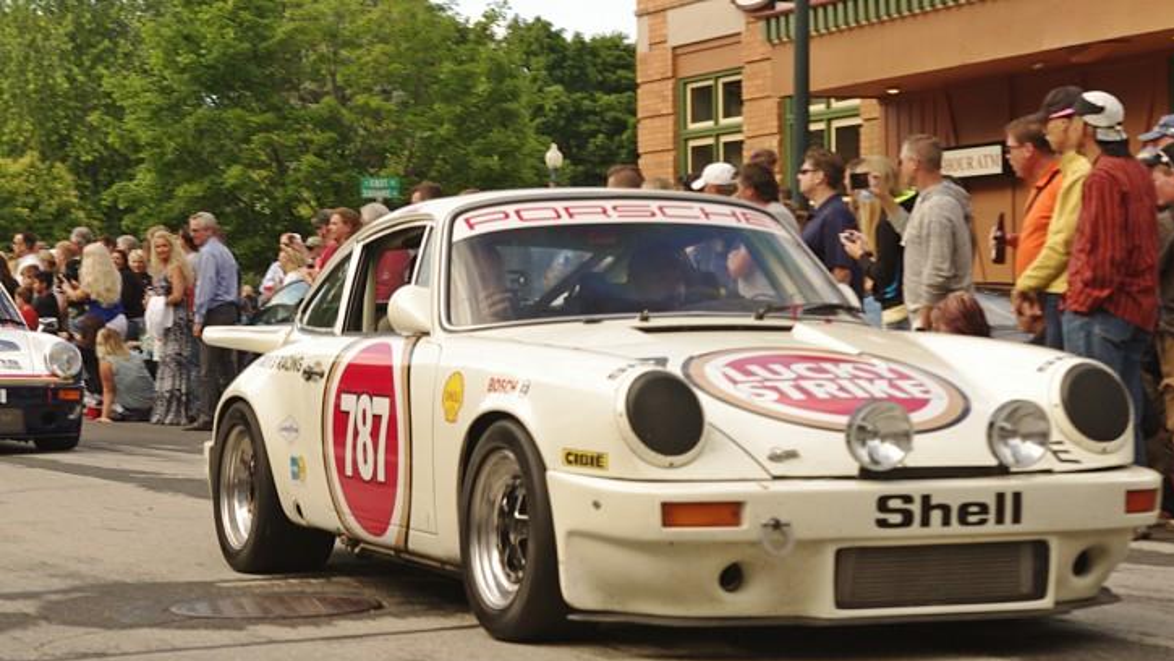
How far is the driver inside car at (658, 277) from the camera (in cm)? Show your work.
Edge pixels: (658, 243), (658, 311)
True size: about 22.0 cm
Apparent size = 311 - 243 = 68 px
Focal length: about 2380 px
Depth = focal length * true size / apparent size = 2380 * 22.0 / 68 = 770.0 cm
